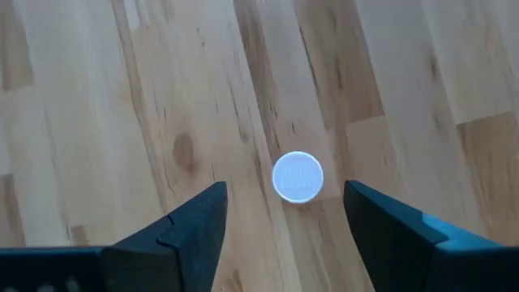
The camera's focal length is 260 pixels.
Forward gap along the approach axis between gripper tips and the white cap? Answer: Estimated 2.5cm.
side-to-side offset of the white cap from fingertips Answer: 0.7cm to the right, roughly.
